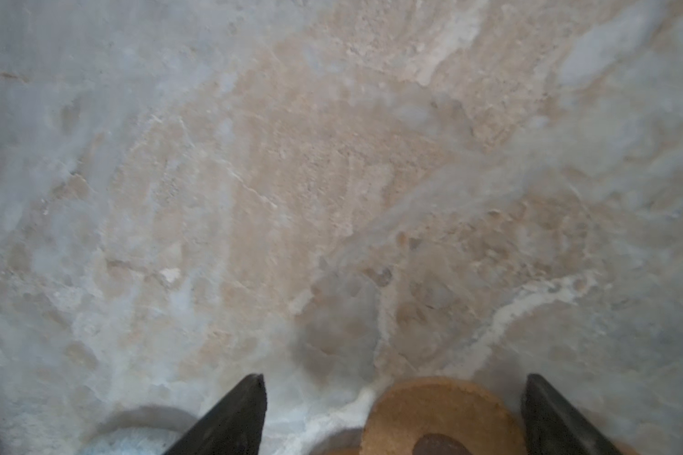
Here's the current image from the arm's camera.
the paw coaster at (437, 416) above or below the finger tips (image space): below
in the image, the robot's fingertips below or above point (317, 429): above
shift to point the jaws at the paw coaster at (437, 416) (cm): right by 1.8, down by 1.0
